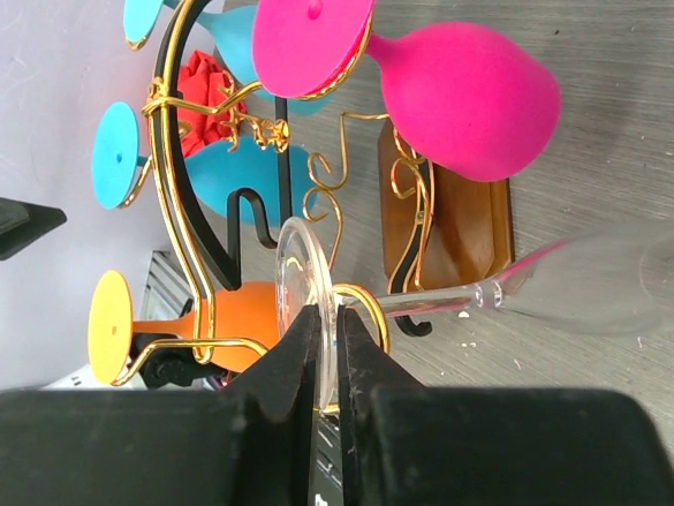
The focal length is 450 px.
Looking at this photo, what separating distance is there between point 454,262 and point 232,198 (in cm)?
23.0

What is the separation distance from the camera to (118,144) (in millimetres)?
318

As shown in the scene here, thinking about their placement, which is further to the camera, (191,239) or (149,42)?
(149,42)

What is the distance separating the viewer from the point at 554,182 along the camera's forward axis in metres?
0.371

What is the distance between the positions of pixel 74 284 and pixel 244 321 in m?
0.635

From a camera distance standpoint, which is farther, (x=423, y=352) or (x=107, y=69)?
(x=107, y=69)

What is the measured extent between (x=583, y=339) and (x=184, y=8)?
35.8 cm

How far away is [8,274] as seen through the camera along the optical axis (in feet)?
2.461

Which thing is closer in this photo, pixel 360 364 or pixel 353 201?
pixel 360 364

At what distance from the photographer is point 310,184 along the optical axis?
40.4 cm

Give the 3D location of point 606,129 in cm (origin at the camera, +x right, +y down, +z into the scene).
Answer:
(20.6, -9.4, 34.5)

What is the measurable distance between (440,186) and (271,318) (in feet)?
0.665

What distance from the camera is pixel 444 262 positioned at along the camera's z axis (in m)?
0.425

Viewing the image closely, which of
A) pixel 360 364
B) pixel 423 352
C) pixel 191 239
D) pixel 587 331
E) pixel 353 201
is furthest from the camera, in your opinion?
pixel 353 201

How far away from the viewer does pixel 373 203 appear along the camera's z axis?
1.663 feet

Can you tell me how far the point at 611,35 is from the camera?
34.6 centimetres

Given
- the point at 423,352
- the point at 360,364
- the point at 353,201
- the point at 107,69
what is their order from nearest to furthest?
the point at 360,364
the point at 423,352
the point at 353,201
the point at 107,69

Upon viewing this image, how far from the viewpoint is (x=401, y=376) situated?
3.43 inches

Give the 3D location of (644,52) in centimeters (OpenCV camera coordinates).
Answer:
(22.5, -14.6, 33.0)

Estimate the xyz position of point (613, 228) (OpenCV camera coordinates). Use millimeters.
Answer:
(209, -18, 340)

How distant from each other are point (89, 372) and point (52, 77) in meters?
0.451

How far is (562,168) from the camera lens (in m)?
0.367

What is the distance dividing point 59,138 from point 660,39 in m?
0.786
